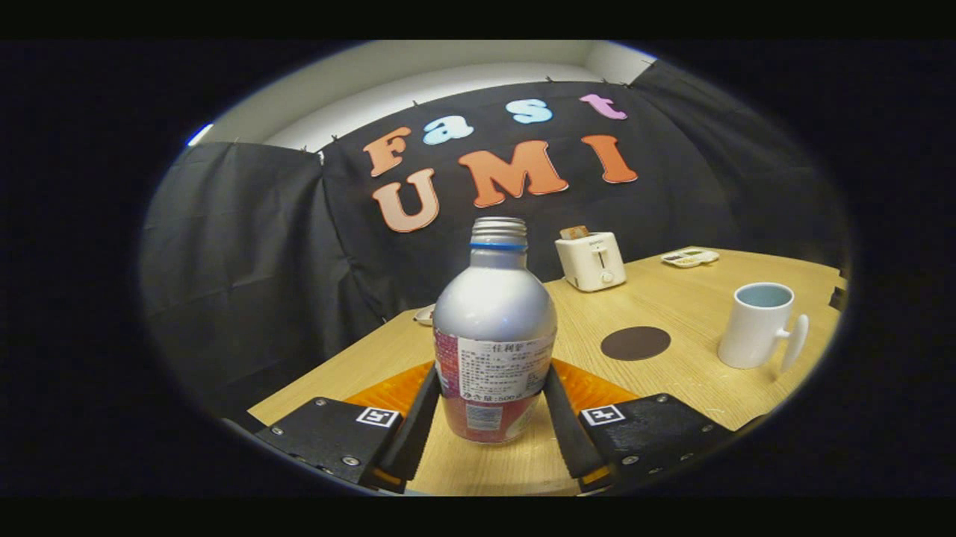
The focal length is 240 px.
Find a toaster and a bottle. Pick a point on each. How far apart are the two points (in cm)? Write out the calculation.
Toaster: at (591, 259), depth ≈ 59.0 cm
Bottle: at (494, 339), depth ≈ 10.3 cm
Difference in the image plane ≈ 28.6 cm
Depth difference = 59.0 − 10.3 = 48.7 cm
Straight-line distance = √(difference in the image plane² + depth difference²) = √(28.6² + 48.7²) = 56.5 cm
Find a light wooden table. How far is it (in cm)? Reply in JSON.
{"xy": [672, 388], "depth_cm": 16.3}
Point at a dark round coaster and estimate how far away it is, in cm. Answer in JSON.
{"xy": [635, 342], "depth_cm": 28.9}
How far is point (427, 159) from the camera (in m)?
0.959
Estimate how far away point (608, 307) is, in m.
0.466
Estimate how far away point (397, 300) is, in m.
1.126
